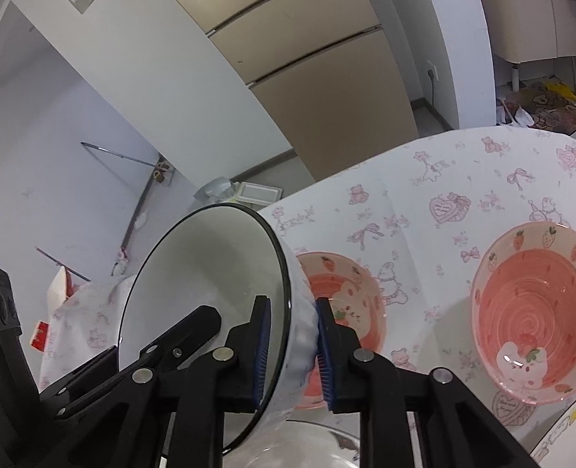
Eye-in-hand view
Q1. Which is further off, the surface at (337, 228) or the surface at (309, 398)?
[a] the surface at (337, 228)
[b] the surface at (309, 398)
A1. [a] the surface at (337, 228)

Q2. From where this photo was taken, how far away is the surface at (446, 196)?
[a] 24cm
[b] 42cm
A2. [a] 24cm

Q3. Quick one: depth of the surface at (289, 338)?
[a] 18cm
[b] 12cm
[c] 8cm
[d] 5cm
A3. [c] 8cm

